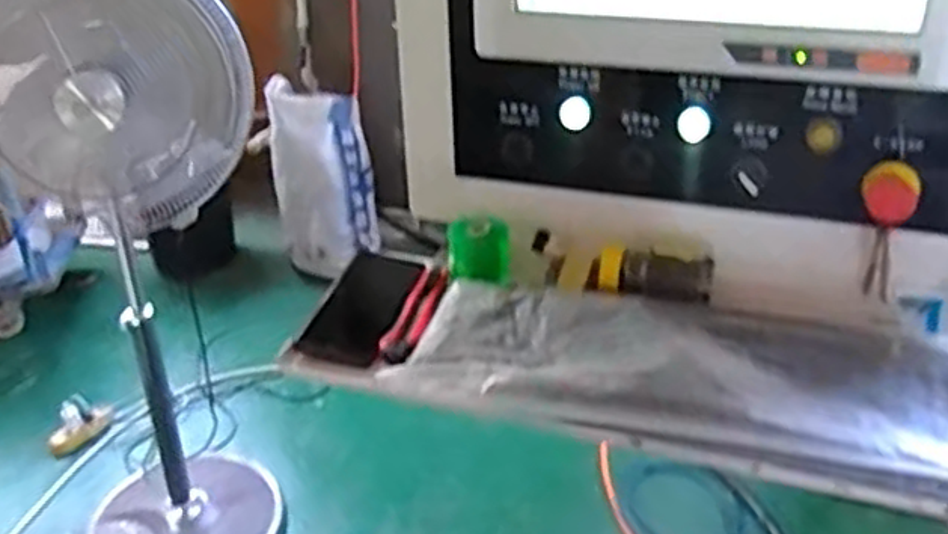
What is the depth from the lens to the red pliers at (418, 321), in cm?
87.3
